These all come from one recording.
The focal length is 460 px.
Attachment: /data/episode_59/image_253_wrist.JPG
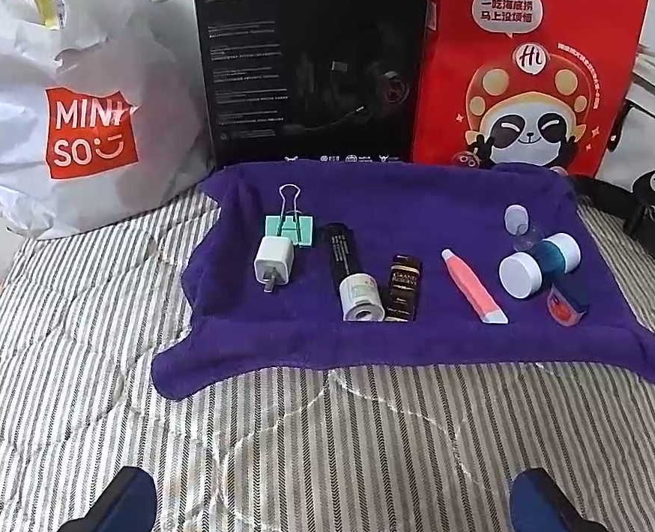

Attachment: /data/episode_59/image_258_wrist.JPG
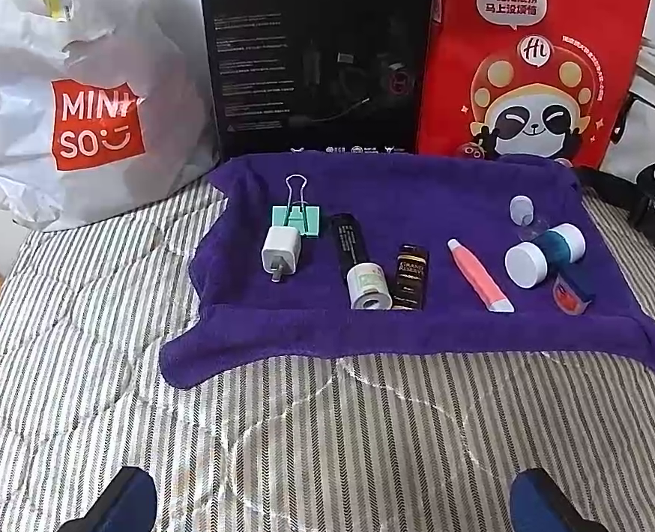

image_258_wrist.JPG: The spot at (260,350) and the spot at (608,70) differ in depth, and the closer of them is the spot at (260,350).
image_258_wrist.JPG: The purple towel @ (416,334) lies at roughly thirty centimetres from the camera.
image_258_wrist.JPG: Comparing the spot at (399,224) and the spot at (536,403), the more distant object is the spot at (399,224).
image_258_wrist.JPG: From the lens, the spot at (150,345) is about thirty-three centimetres away.
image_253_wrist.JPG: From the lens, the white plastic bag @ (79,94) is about thirty-three centimetres away.
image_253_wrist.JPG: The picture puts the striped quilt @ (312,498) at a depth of twenty-five centimetres.
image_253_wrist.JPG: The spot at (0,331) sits thirty-four centimetres from the camera.
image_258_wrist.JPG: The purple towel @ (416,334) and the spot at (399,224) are fourteen centimetres apart.
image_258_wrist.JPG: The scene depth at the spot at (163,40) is thirty-six centimetres.
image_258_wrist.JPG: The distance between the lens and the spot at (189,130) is forty-four centimetres.
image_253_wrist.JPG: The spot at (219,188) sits forty-two centimetres from the camera.
